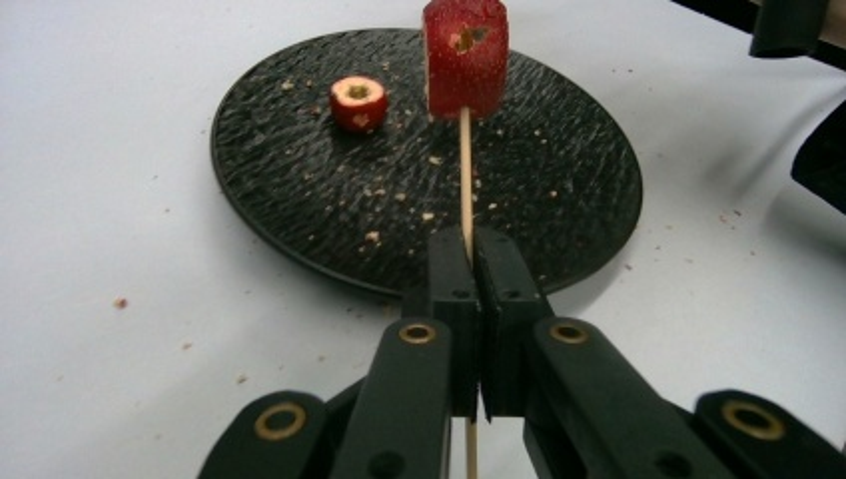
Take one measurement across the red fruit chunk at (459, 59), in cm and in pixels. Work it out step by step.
True span: about 1.6 cm
Edges: (425, 59), (505, 59)
Span in pixels = 505 - 425 = 80 px
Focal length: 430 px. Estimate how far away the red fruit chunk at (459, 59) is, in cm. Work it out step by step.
Distance from the camera = focal length * true span / span in pixels = 430 * 1.6 / 80 = 8.6 cm
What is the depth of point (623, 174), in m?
0.215
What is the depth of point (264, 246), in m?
0.184
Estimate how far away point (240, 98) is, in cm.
21.3
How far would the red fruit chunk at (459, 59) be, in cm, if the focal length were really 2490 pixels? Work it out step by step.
Distance from the camera = focal length * true span / span in pixels = 2490 * 1.6 / 80 = 49.8 cm
